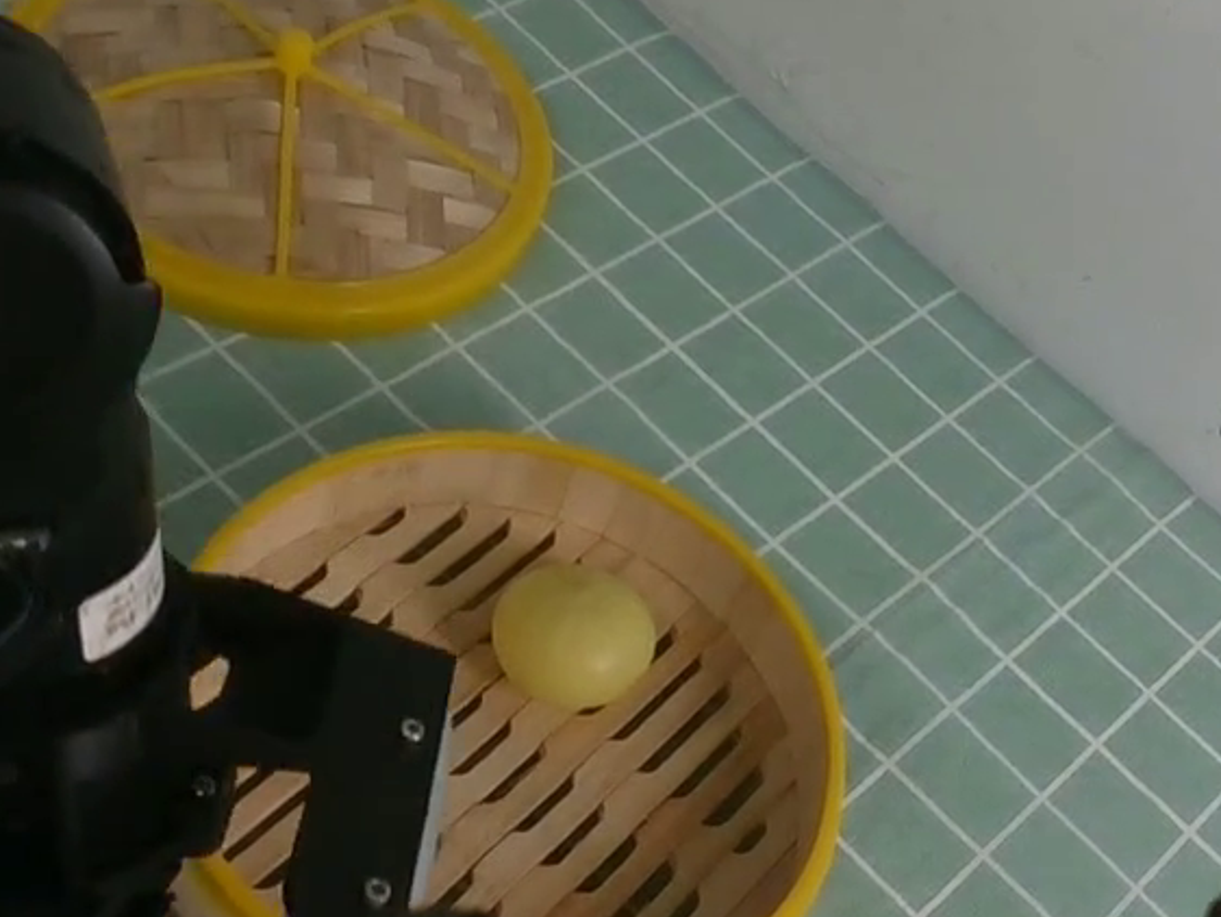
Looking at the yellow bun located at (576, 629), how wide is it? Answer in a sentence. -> For the yellow bun located at (576, 629), the width is 51 mm.
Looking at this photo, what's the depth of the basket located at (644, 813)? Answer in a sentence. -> The depth of the basket located at (644, 813) is 662 mm.
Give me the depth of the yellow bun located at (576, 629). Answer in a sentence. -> The range from the camera to the yellow bun located at (576, 629) is 655 mm.
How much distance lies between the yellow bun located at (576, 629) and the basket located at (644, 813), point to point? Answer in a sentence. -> Measured point to point, the yellow bun located at (576, 629) and the basket located at (644, 813) are 67 mm apart.
